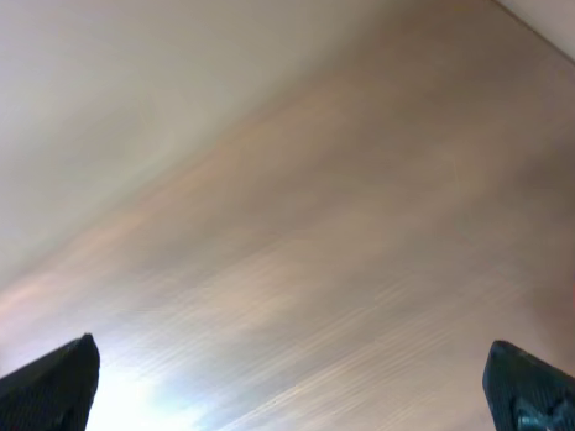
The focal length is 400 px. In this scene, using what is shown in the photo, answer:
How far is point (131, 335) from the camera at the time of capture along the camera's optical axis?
372 mm

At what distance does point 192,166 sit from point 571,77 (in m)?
0.363

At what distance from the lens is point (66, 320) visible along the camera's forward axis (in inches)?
15.46

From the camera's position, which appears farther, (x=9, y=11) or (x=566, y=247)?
(x=566, y=247)

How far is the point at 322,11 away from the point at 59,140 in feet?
0.878

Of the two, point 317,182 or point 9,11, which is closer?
point 9,11

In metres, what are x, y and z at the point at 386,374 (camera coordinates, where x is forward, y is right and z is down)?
(0.311, 0.077, 0.124)

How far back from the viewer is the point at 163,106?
373mm

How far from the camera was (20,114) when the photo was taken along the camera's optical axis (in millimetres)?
301

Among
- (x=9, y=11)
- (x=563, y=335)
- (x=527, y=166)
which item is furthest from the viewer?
(x=527, y=166)

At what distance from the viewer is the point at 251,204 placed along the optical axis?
384 millimetres

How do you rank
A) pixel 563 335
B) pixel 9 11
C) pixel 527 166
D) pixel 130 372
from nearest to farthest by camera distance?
1. pixel 9 11
2. pixel 563 335
3. pixel 527 166
4. pixel 130 372

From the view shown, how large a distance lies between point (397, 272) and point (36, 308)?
13.99 inches

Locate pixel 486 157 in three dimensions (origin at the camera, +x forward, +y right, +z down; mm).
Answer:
(345, 173, -50)

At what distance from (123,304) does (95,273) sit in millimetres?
47

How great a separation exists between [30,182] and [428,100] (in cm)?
37.1

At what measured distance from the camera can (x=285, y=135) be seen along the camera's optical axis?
1.308 ft

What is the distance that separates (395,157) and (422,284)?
0.384 feet

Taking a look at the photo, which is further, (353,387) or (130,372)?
(130,372)

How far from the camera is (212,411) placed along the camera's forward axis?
0.334 metres

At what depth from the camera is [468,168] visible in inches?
13.60

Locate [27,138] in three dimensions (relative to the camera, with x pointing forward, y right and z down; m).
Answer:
(0.321, -0.208, -0.061)

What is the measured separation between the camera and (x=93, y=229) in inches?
16.44
